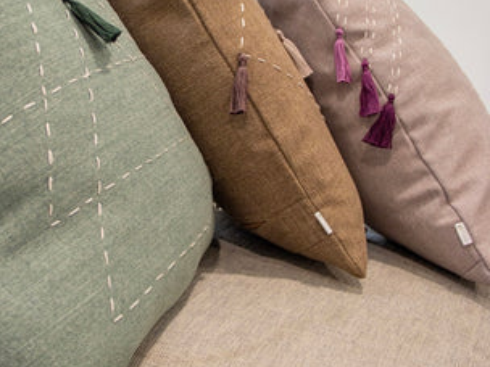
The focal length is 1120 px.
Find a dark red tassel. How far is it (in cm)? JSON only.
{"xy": [240, 87], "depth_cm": 120.9}
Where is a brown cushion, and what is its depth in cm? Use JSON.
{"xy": [203, 68], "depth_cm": 122.6}
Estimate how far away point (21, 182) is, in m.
0.953
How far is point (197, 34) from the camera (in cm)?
122.5
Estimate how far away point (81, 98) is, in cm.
102.5
